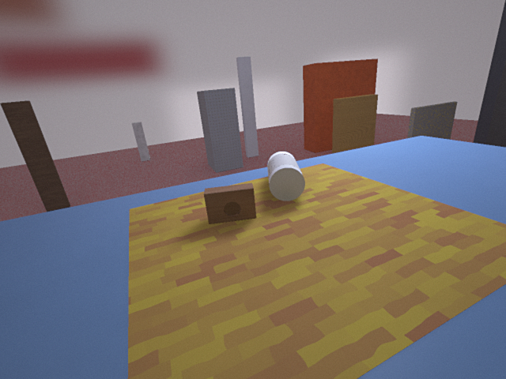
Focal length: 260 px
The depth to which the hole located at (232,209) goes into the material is 0.005 meters.
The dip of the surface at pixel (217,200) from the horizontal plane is 90 deg.
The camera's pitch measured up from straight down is 68 deg.
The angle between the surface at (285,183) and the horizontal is 90 deg.
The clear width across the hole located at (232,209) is 0.021 meters.
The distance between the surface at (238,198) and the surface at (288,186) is 0.085 meters.
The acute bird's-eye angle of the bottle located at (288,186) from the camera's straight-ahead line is 3 deg.
